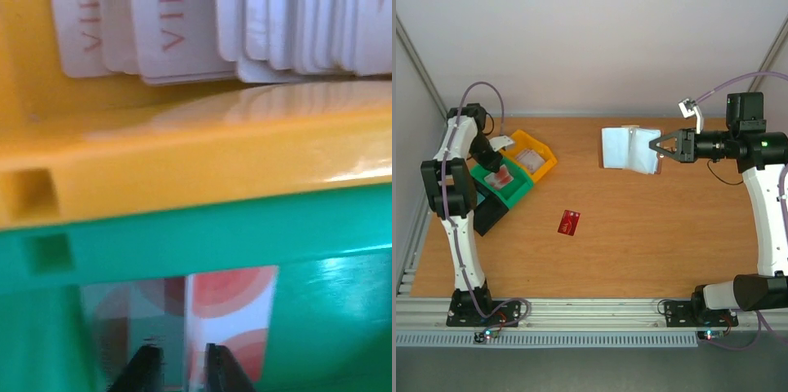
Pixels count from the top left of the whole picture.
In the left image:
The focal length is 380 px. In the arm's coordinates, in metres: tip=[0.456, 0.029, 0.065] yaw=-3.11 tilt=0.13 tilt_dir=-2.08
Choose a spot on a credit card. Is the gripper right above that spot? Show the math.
Credit card: at (231, 309)
Going straight down, the gripper lands at: (176, 283)
Gap right in the image ≈ 0.021 m
Gap up in the image ≈ -0.012 m
Image right, in the arm's axes = (cos(yaw), sin(yaw)) = (cos(-3.11), sin(-3.11)) = (-1.000, -0.032)
Image up, in the arm's axes = (-sin(yaw), cos(yaw)) = (0.032, -1.000)
Move = gap right × image right + gap up × image up = 0.021 × (-1.000, -0.032) + (-0.012) × (0.032, -1.000) = (-0.021, 0.011) m
Target = tip + move = (0.456, 0.029) + (-0.021, 0.011) = (0.435, 0.040) m
Length of the move = √((-0.021)² + 0.011²) = 0.024 m
Lined up (within 0.02 m)? 0.024 ≥ 0.02, so no
